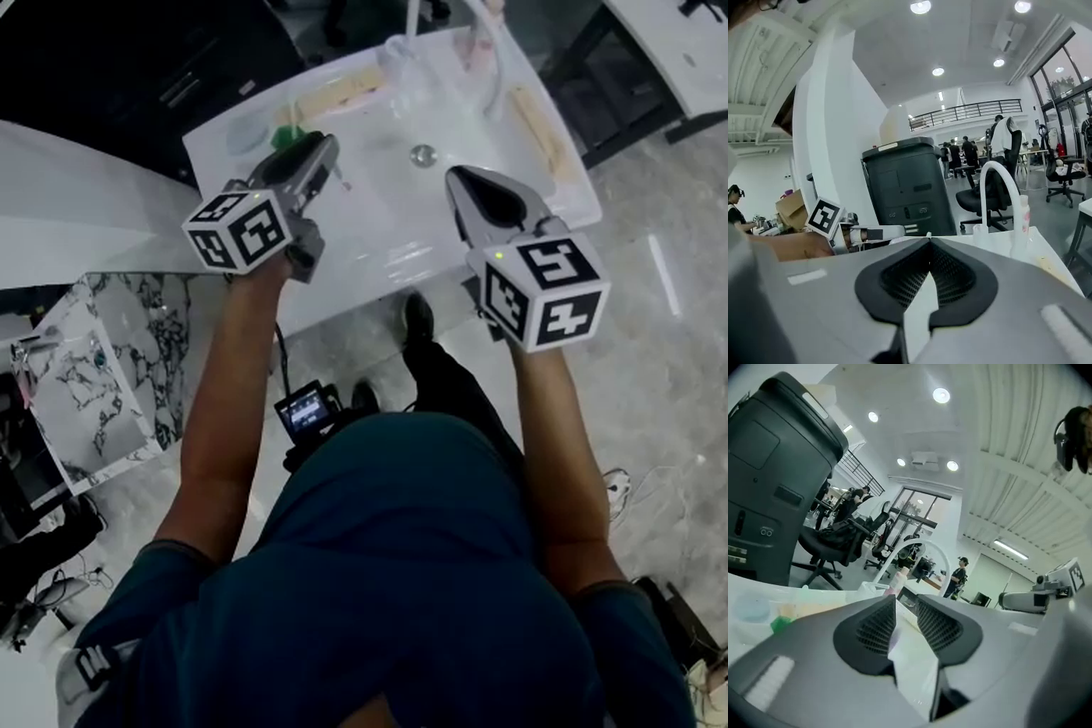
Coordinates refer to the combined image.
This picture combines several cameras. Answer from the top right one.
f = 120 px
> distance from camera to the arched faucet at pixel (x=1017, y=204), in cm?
13.9
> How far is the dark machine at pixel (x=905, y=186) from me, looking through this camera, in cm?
78.7
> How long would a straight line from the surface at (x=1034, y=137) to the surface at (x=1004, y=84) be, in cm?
310.6
